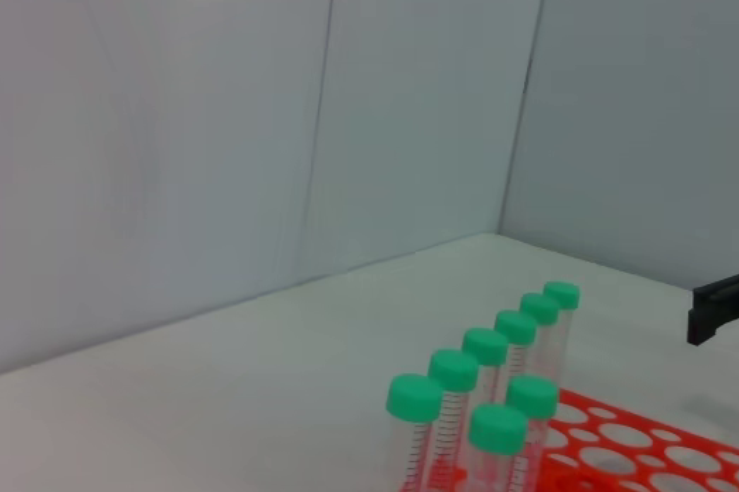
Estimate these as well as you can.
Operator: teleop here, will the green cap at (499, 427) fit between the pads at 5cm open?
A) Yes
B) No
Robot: A)
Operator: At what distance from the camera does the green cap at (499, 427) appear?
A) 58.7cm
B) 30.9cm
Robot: B)
